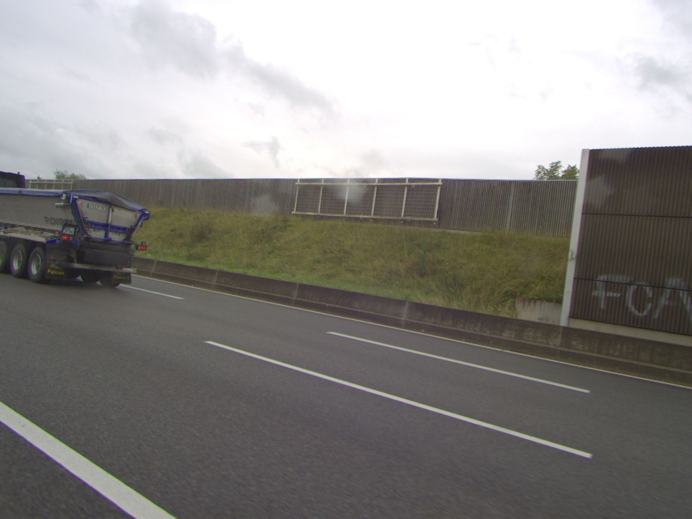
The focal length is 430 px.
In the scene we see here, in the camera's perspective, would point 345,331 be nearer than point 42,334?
No

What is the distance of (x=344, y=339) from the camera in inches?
399

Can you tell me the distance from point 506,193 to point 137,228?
1709 centimetres

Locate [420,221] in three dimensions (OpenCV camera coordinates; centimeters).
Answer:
(425, -208, 2426)

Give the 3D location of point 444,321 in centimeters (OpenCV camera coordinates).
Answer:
(328, 199, 1397)

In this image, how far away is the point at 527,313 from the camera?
610 inches

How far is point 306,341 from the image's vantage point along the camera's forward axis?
8912mm

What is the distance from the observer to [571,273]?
13.3 metres

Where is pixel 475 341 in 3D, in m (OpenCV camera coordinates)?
(4.11, 2.47, 13.19)

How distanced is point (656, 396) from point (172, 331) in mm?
9352

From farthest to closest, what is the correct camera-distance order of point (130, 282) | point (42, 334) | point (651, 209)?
1. point (130, 282)
2. point (651, 209)
3. point (42, 334)

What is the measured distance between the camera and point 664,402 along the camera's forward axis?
24.6 ft

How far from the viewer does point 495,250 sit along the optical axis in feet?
62.7

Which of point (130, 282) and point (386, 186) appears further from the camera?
point (386, 186)

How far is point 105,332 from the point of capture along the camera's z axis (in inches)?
285

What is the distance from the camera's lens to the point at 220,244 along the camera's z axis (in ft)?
89.2

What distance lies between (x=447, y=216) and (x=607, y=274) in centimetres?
1137

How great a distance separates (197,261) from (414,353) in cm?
1916

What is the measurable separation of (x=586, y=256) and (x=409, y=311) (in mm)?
5904

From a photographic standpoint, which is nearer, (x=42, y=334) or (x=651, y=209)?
(x=42, y=334)

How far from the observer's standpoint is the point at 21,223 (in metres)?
15.2

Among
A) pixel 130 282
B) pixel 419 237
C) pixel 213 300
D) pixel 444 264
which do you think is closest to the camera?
pixel 130 282

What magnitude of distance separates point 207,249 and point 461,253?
1562 cm
